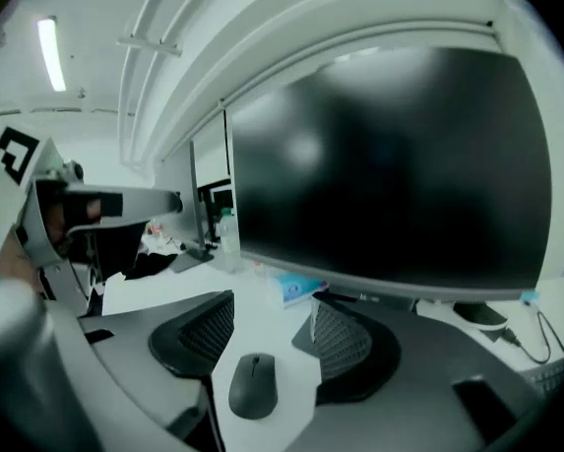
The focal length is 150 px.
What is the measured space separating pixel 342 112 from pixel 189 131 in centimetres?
167.9

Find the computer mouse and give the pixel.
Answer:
(253, 385)

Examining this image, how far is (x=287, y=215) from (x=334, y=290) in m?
0.190

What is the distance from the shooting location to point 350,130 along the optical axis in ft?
0.515

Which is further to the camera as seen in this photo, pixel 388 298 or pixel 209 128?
pixel 209 128

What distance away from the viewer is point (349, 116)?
6.00 inches

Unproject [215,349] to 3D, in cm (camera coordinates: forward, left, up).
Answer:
(6.8, 3.7, -7.2)

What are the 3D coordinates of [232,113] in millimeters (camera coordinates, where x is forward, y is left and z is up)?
(870, 345, 804)

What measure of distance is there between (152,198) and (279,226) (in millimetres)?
185

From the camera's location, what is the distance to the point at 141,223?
11.4 cm

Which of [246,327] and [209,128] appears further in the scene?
[209,128]

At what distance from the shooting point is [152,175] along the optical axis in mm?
1828

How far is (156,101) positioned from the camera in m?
0.963

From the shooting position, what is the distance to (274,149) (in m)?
0.226

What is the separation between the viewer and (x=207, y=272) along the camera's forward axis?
495mm

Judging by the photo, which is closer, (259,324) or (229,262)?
(259,324)

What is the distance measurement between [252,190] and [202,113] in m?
1.280

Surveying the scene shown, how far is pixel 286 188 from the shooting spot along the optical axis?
228 millimetres
